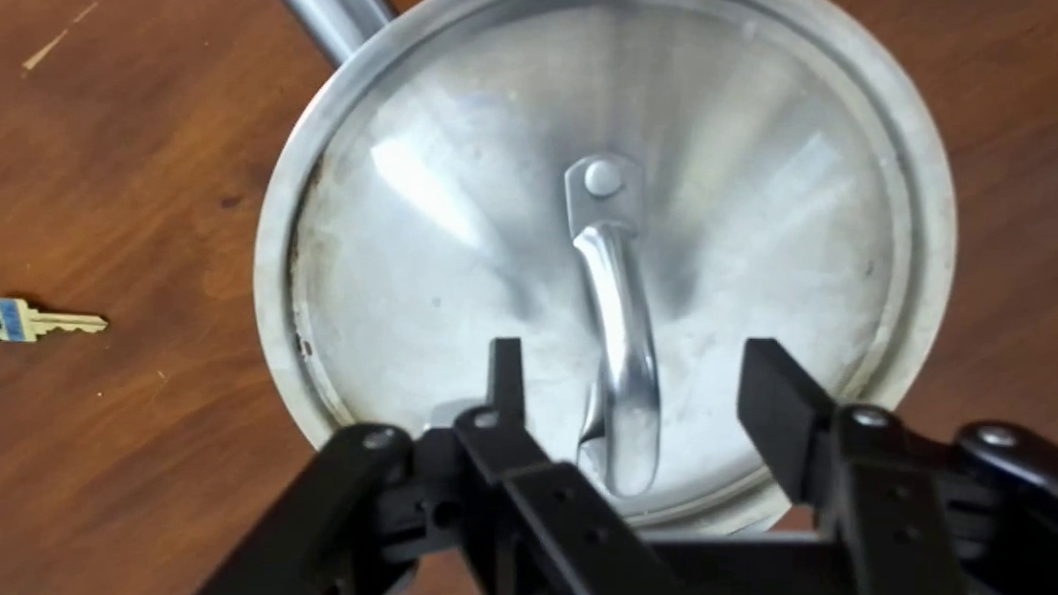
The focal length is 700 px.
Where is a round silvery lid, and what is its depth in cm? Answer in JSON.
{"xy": [665, 63], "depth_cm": 16.1}
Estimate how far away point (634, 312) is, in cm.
16.2
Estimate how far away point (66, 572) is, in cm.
34.4
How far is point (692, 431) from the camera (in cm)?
18.8
